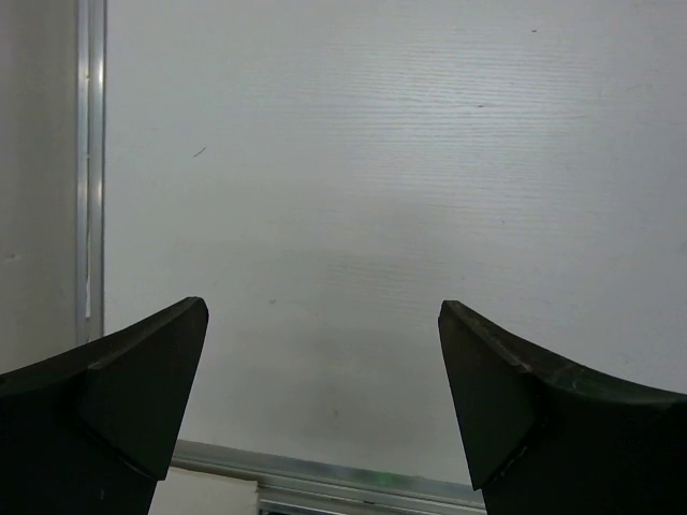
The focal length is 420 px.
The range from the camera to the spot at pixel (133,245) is 14.3 inches.
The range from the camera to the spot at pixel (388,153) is 12.5 inches.
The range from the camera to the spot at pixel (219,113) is 13.3 inches.
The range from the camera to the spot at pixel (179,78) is 13.4 inches.
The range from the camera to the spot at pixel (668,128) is 11.3 inches.
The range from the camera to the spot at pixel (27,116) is 13.9 inches.
